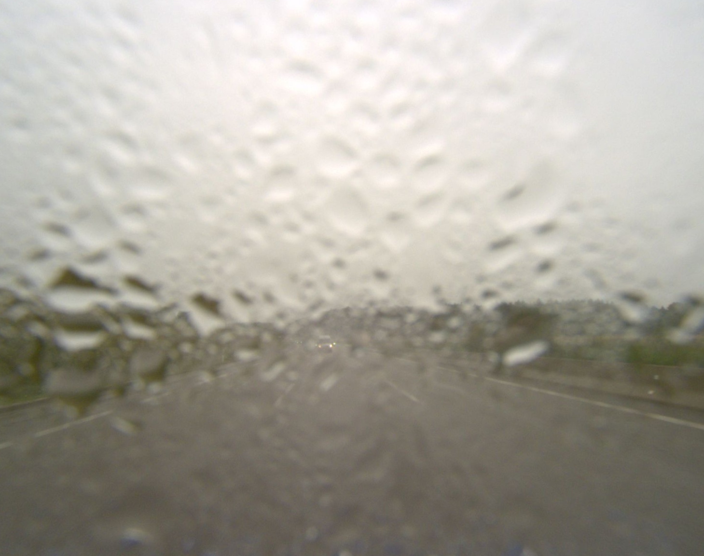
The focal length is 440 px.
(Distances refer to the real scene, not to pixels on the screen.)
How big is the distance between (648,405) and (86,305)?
34392 mm

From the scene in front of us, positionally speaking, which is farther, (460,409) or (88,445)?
(460,409)

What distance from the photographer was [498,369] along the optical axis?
18222mm

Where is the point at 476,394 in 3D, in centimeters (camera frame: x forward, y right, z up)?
(1244, 354, -338)

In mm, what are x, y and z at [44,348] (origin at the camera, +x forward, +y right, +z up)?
(17924, -13232, -3025)

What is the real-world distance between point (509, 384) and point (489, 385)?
778 mm

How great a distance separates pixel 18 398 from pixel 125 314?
25.1m

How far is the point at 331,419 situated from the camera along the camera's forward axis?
8.97 meters

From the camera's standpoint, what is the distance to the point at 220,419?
9.33 metres

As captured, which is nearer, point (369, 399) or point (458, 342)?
point (369, 399)

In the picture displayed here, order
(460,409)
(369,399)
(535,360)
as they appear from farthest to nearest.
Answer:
(535,360)
(369,399)
(460,409)

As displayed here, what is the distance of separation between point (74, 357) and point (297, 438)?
17191 millimetres

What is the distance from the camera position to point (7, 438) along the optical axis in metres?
7.72

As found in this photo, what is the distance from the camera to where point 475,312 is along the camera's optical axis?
3.22 m

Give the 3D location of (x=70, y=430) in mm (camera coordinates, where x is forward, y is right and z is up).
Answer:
(8379, -5814, -3118)

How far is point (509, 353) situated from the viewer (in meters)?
19.5

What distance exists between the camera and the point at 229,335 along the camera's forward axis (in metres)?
57.9

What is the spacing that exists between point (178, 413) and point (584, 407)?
9610 millimetres

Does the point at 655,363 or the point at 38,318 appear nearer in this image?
the point at 655,363

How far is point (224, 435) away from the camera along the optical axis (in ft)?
25.1

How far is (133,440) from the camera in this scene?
736 centimetres

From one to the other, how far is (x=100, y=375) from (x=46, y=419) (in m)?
12.4

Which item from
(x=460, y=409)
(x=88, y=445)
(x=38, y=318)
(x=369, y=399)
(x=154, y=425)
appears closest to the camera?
(x=88, y=445)
